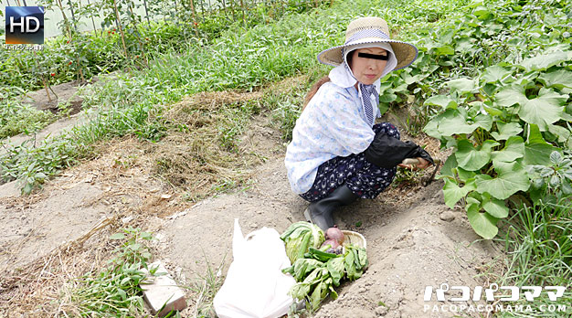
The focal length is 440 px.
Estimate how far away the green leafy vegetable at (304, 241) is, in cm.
230.9
